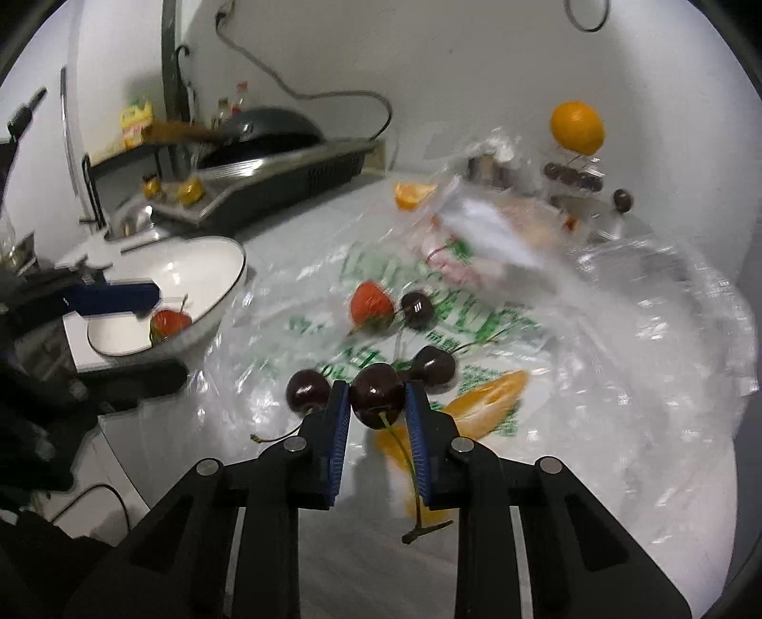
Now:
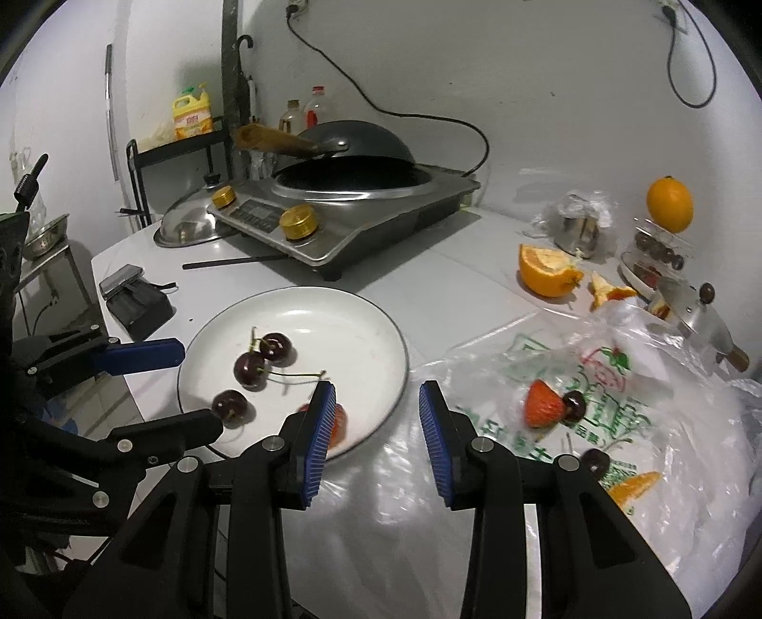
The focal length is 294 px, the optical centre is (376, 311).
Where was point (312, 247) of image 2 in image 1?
[198, 209]
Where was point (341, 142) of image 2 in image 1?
[246, 125]
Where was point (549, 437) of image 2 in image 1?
[384, 343]
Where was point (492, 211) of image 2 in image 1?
[404, 171]
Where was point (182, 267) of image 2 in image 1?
[120, 252]
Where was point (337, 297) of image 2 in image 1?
[214, 244]
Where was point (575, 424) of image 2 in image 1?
[426, 331]
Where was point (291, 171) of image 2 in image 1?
[208, 158]
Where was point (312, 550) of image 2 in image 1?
[151, 431]
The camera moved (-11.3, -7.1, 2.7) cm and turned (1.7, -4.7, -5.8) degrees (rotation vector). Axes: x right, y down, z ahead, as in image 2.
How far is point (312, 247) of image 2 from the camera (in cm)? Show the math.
Match in image 1: (198, 209)
Lens distortion: too large to triangulate
Depth: about 28.4 cm
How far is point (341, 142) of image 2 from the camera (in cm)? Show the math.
Match in image 1: (246, 125)
Lens distortion: too large to triangulate
Depth: about 43.0 cm
